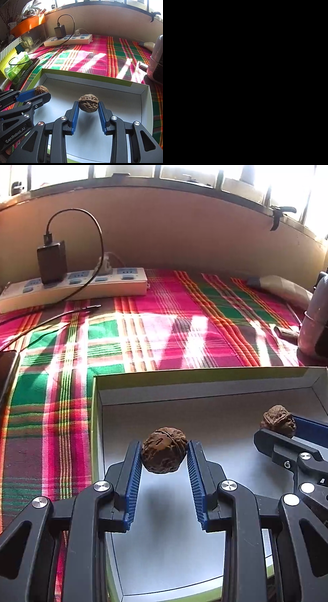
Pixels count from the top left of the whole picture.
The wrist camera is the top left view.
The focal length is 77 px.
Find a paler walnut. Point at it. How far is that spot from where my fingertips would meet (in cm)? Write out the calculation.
Where the fingertips would meet: at (88, 105), depth ≈ 12.9 cm
Paler walnut: at (88, 103), depth ≈ 10.6 cm
Forward = object depth - fingertip depth = 10.6 - 12.9 = -2.3 cm
Right of the fingertips ≈ 0.0 cm
Down from the fingertips ≈ -1.0 cm
Straight-line distance = √(forward² + right² + down²) = √((-2.3)² + 0.0² + (-1.0)²) = 2.5 cm
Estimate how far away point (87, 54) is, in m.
0.238
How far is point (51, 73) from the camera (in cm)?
16.9
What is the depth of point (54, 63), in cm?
22.7
